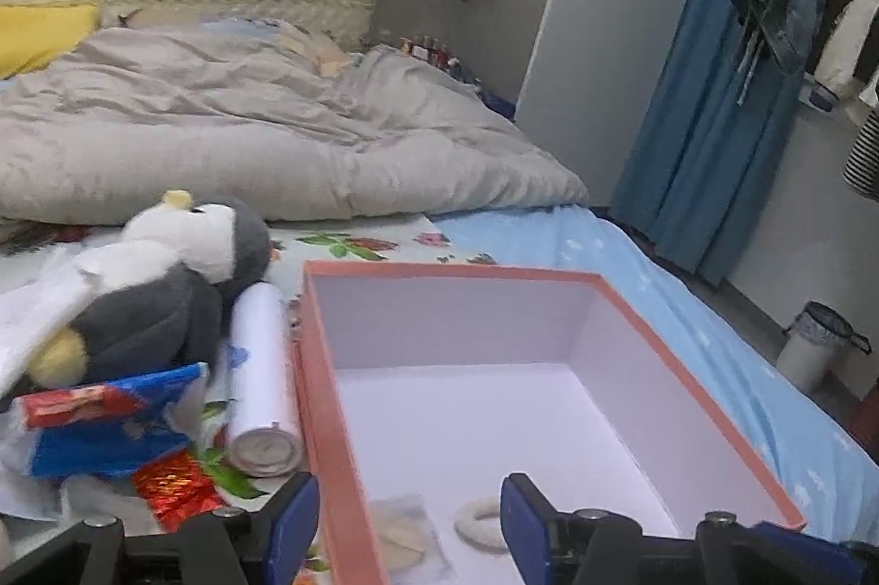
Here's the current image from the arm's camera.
Looking at this image, is the white roll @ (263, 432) too wide for a gripper whose fingers open to 0.089 meters? Format: JSON Answer: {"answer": false}
To bring the pink box @ (436, 380) to the white roll, should the robot move it toward the left or the right side of the image? Format: JSON Answer: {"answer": "left"}
